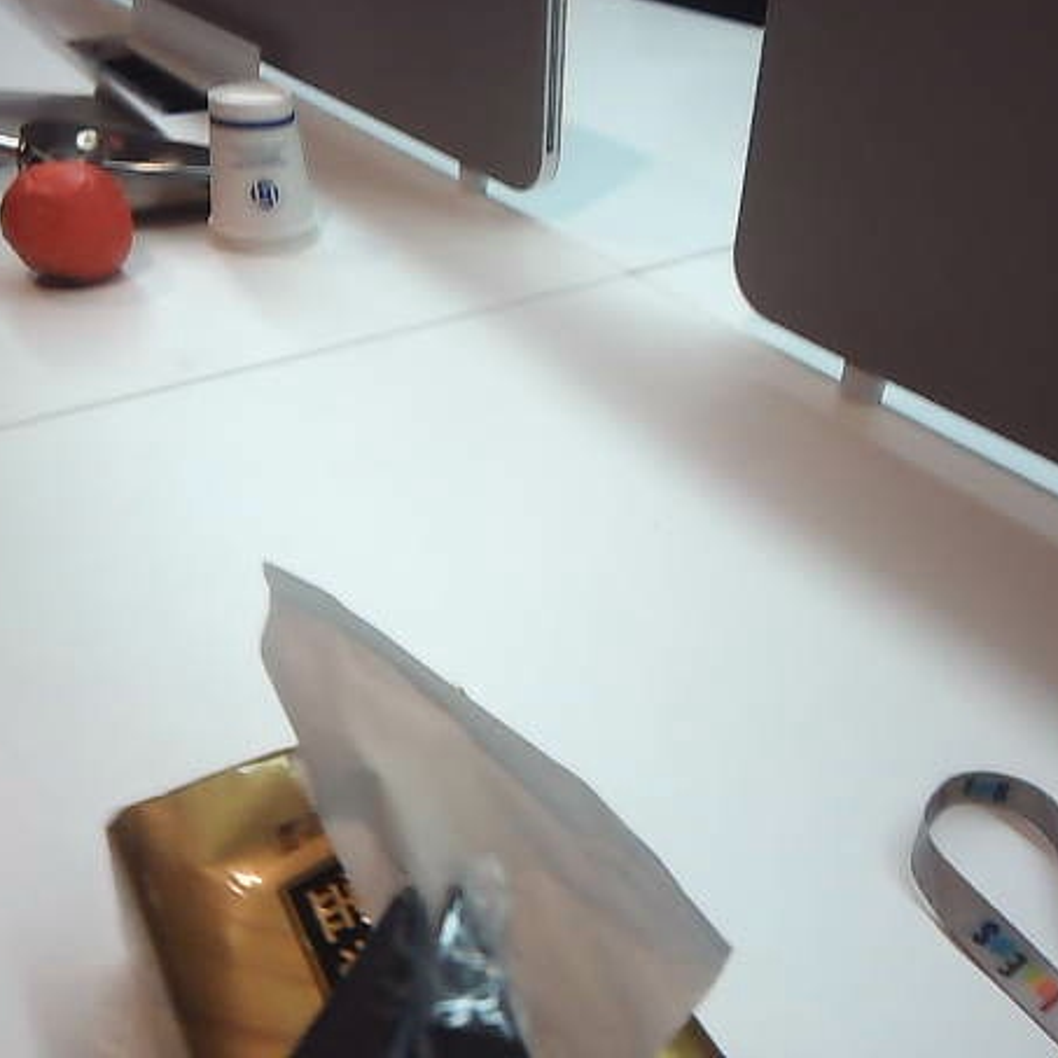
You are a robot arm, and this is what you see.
Q: If you ran a tape measure from the lens to each object, which of the white bottle at (260, 183) or the grey lanyard at (977, 928) would give the smaller reading?
A: the grey lanyard
Q: If a depth image from this camera shows near things brighter, would the grey lanyard at (977, 928) appear darker than the red ball at (64, 211)?
A: no
Q: If the photo were cut along a vertical line running between the grey lanyard at (977, 928) and the red ball at (64, 211), which piece would hold the red ball at (64, 211), the right or left one?
A: left
Q: If the red ball at (64, 211) were pushed to the left in the image, would it end up nearer the photo's centre?
A: no
Q: After a left-right flip of the image, is the white bottle at (260, 183) to the right or left of the grey lanyard at (977, 928)?
A: right
